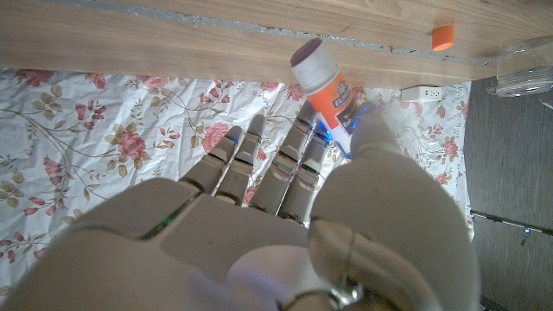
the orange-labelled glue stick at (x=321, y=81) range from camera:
119 millimeters
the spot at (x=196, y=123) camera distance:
493 millimeters
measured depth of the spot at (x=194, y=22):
248 millimeters
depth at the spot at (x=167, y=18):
238 millimeters
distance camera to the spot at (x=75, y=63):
350 millimeters
